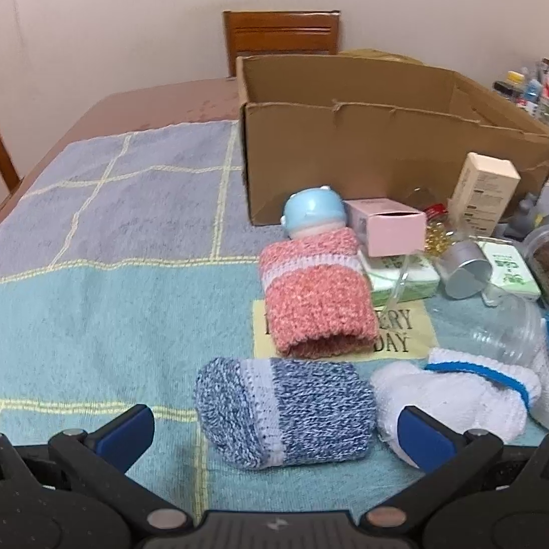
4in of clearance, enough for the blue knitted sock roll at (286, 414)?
Yep
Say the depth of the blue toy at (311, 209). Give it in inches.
9.9in
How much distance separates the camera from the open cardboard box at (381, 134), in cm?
23.8cm
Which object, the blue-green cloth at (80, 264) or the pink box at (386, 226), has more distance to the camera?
The blue-green cloth
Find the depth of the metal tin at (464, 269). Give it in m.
0.227m
